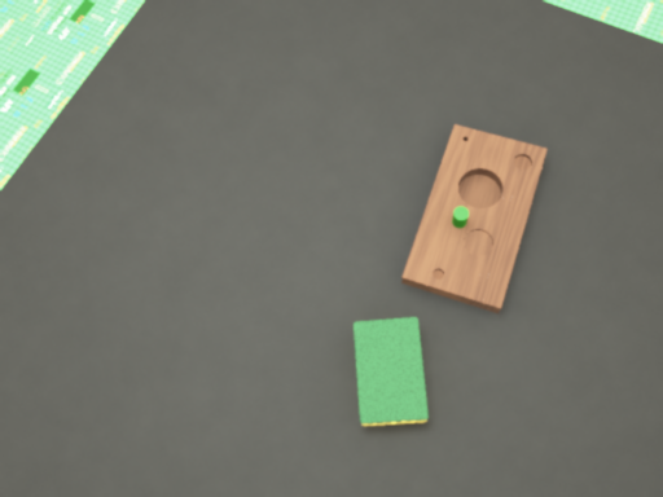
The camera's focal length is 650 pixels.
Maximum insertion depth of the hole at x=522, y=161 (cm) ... 0.5
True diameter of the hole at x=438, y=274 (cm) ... 1.3
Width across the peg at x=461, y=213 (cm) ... 1.8
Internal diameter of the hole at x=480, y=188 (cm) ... 5.4
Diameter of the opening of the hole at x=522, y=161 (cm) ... 2.2
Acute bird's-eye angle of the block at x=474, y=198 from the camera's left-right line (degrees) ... 70
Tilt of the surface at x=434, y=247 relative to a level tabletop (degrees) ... 0
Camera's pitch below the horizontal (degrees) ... 69
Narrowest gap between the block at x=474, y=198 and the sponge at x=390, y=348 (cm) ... 4.3
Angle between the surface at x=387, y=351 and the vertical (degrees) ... 90
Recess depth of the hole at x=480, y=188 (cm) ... 1.7
